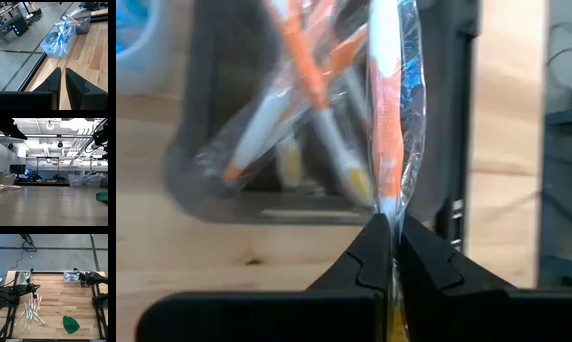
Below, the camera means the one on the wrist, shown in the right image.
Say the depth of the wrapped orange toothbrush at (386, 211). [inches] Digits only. 4.1
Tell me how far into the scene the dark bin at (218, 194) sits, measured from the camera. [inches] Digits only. 8.1
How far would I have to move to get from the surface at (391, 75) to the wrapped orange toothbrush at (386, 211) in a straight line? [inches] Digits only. 2.4
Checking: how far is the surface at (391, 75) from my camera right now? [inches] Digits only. 5.1
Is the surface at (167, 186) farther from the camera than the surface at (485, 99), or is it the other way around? surface at (485, 99)
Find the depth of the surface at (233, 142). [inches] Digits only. 8.1
